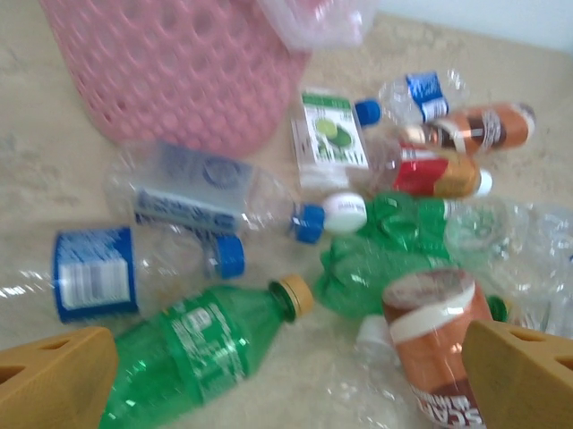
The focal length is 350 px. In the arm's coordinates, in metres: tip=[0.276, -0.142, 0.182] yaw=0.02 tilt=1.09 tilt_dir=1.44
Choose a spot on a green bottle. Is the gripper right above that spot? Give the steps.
Green bottle: at (201, 352)
Where the gripper would land: (222, 399)
Offset right in the image ~ -0.017 m
Offset up in the image ~ 0.019 m
Image right, in the arm's axes = (cos(yaw), sin(yaw)) = (cos(0.02), sin(0.02)) = (1.000, 0.020)
Image up, in the arm's axes = (-sin(yaw), cos(yaw)) = (-0.020, 1.000)
Move = offset right * image right + offset up * image up = -0.017 * (1.000, 0.020) + 0.019 * (-0.020, 1.000) = (-0.017, 0.019) m
Goal = tip + move = (0.276, -0.142) + (-0.017, 0.019) = (0.259, -0.123) m
Length of the move = sqrt((-0.017)**2 + 0.019**2) = 0.025 m
Lined up (within 0.02 m)? 0.025 >= 0.02, so no
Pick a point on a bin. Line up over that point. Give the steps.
Bin: at (179, 80)
Where the gripper would land: (222, 399)
Offset right in the image ~ -0.057 m
Offset up in the image ~ 0.173 m
Image right, in the arm's axes = (cos(yaw), sin(yaw)) = (cos(0.02), sin(0.02)) = (1.000, 0.020)
Image up, in the arm's axes = (-sin(yaw), cos(yaw)) = (-0.020, 1.000)
Move = offset right * image right + offset up * image up = -0.057 * (1.000, 0.020) + 0.173 * (-0.020, 1.000) = (-0.060, 0.172) m
Goal = tip + move = (0.276, -0.142) + (-0.060, 0.172) = (0.216, 0.030) m
Length of the move = sqrt((-0.060)**2 + 0.172**2) = 0.182 m
Lined up already (within 0.02 m)? 0.182 >= 0.02, so no
